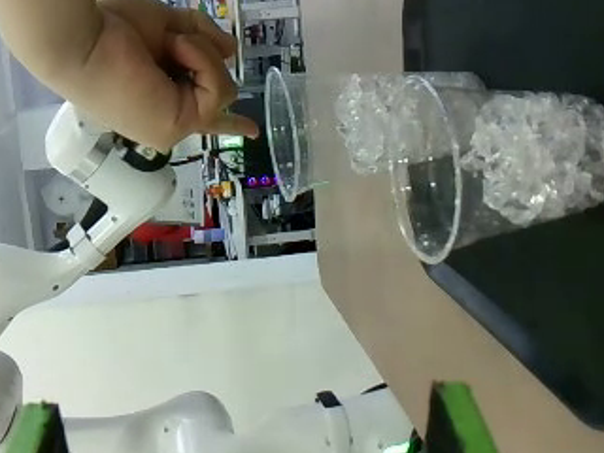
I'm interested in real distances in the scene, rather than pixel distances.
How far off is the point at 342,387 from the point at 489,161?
1893 millimetres

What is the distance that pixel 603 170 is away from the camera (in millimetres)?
320

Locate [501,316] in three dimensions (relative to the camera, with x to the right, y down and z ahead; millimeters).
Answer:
(146, 65, 479)

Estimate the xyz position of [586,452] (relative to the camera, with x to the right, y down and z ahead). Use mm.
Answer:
(181, 139, 385)

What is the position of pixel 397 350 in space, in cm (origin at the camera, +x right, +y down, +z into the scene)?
(10.5, 13.4, 72.5)

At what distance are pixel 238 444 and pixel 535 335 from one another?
53.4cm

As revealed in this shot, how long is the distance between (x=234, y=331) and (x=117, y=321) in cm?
34.8

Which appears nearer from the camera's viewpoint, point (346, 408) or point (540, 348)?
point (540, 348)

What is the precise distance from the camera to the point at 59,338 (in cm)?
188.7

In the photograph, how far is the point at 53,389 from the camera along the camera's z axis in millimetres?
1915

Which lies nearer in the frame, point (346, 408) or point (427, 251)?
point (427, 251)

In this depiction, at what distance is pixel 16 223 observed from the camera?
18.181 feet

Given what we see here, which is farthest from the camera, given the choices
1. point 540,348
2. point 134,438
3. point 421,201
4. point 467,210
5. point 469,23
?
point 134,438

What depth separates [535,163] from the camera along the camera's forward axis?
31.4 cm

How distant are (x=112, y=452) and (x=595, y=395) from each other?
2.166 feet

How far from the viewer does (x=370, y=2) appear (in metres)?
0.67

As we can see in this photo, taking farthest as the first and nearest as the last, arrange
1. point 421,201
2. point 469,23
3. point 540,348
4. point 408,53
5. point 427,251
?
point 408,53, point 469,23, point 540,348, point 421,201, point 427,251

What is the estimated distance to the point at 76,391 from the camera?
193.1cm

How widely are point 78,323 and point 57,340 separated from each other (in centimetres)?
8.6

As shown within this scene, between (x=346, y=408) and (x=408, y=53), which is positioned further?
(x=346, y=408)

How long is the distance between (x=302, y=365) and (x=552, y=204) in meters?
1.81

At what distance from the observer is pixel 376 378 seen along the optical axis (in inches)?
84.58

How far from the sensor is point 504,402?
0.49m
